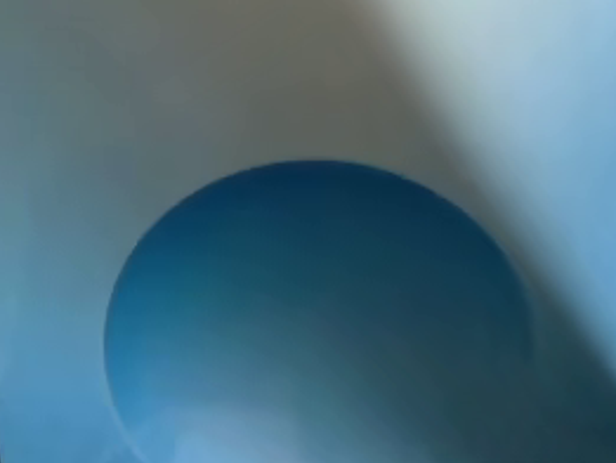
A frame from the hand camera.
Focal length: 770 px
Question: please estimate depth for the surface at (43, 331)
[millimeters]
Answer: 78

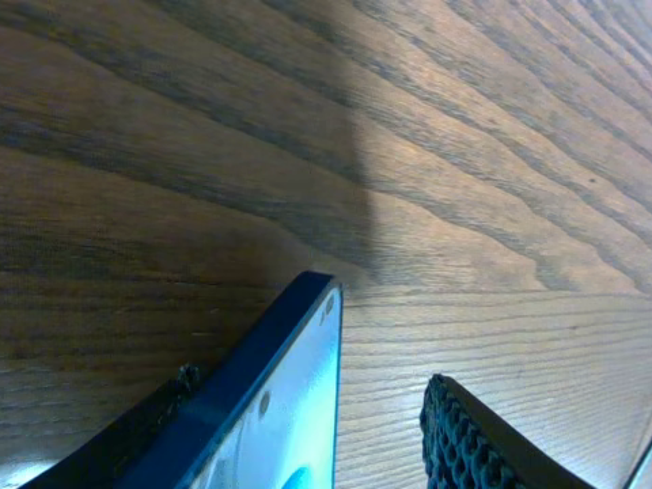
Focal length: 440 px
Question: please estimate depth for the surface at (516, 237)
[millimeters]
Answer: 151

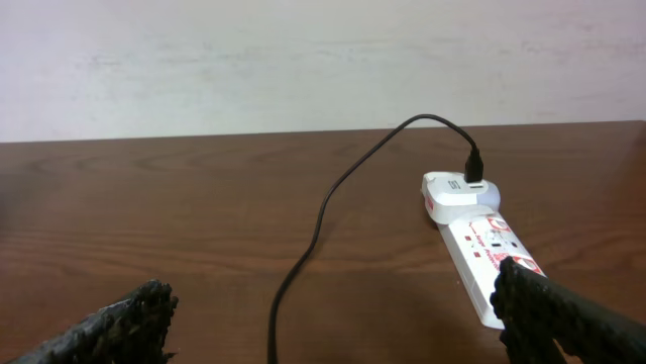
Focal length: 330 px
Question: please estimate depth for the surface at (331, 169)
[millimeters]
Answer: 497

